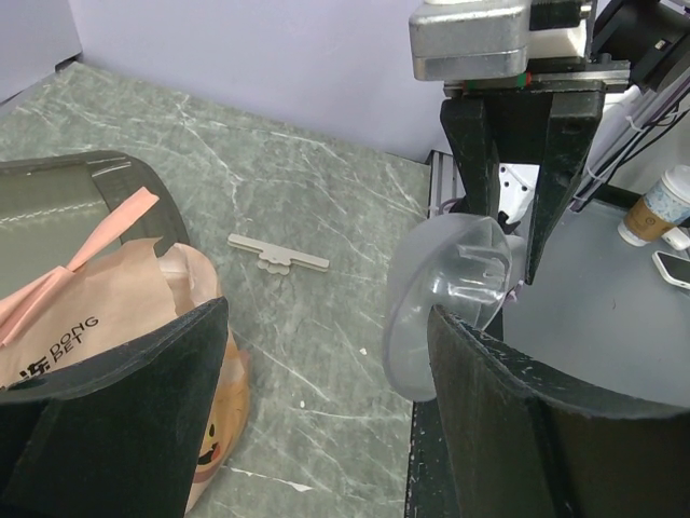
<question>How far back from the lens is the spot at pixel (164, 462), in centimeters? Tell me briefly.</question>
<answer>I'd say 9.9 cm.</answer>
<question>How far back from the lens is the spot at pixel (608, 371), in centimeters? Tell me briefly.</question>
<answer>I'd say 61.5 cm.</answer>
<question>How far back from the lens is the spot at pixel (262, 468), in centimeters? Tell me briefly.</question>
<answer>I'd say 44.3 cm.</answer>
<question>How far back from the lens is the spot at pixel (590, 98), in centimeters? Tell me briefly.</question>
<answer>I'd say 18.1 cm.</answer>
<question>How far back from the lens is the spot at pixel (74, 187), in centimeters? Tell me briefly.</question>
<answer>I'd say 55.5 cm.</answer>
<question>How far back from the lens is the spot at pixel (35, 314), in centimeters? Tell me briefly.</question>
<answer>I'd say 21.7 cm.</answer>
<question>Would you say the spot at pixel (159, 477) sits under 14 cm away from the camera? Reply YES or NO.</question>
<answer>YES</answer>
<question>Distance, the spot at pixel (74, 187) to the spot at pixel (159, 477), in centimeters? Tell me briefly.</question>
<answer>I'd say 57.6 cm.</answer>
